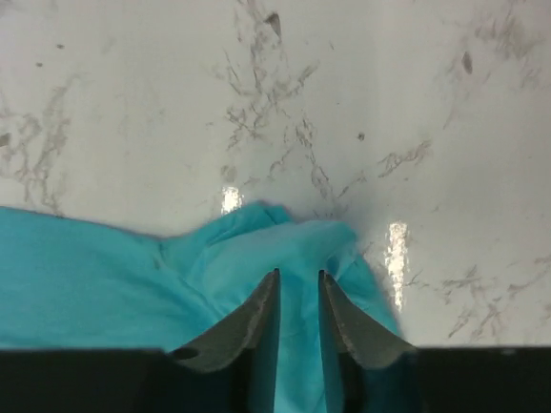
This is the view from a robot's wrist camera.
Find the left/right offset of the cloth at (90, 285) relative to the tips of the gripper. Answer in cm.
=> It comes to 16.6 cm left.
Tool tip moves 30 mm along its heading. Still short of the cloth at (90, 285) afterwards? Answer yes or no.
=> Yes
